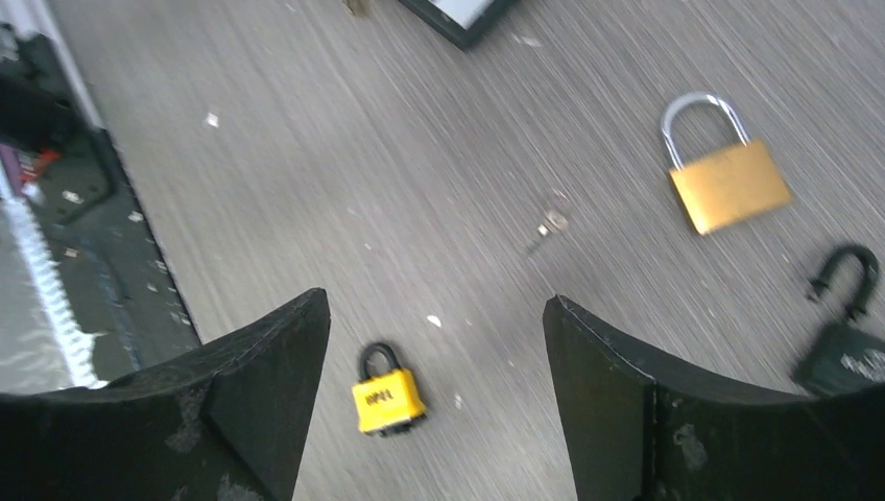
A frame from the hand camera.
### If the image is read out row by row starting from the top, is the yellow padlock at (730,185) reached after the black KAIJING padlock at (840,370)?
No.

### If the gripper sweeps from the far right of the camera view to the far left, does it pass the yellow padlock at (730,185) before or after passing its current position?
Before.

